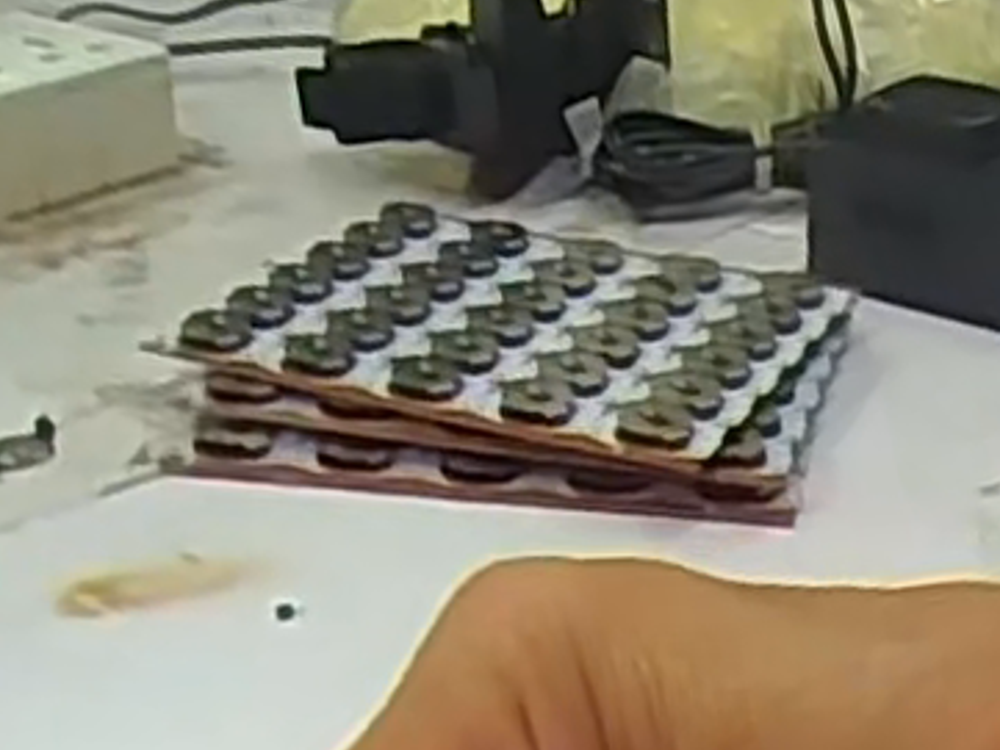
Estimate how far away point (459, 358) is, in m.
0.48
